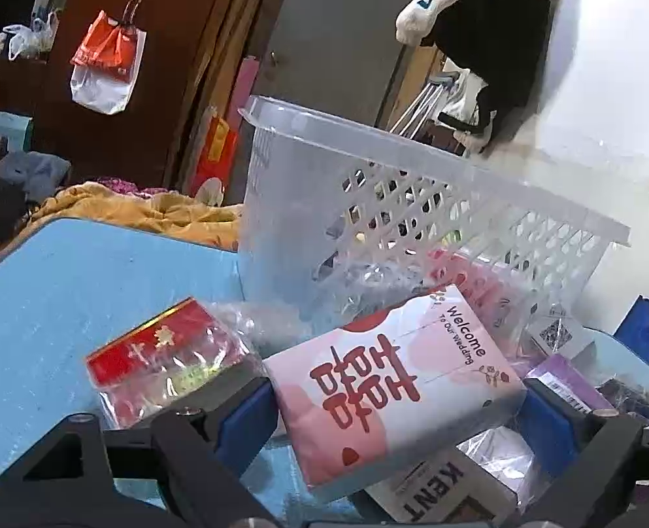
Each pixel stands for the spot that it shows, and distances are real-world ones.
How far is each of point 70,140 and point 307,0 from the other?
144.7cm

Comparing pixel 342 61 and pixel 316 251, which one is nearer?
pixel 316 251

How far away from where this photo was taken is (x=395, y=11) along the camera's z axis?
253.3 centimetres

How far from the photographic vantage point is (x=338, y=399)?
5.17 inches

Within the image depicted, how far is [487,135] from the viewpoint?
146.3cm

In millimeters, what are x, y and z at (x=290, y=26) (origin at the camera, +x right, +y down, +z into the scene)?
(-221, -1300, 2461)

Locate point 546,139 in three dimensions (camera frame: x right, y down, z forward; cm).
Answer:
(61.5, -35.9, 124.3)

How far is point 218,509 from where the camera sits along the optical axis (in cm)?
6.7

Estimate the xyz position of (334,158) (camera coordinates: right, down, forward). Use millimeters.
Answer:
(5, -54, 247)

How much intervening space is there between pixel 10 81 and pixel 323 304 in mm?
2532

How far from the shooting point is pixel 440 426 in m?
0.123

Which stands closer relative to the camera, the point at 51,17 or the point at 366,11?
the point at 51,17

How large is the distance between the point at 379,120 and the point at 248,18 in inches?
38.28

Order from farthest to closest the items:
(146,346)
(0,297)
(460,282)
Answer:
(460,282)
(0,297)
(146,346)

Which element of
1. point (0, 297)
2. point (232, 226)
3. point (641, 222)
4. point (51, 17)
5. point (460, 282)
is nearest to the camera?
point (0, 297)

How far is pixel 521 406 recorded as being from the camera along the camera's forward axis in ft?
0.409

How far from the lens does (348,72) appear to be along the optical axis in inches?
103.14

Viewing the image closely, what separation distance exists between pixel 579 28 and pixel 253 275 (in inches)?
53.07

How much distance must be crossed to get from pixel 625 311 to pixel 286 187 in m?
0.894

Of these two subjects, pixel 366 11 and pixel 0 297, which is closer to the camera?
pixel 0 297

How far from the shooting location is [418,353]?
0.442ft

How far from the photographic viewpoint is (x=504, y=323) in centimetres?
32.7

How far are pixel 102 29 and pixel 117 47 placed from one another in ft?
0.450
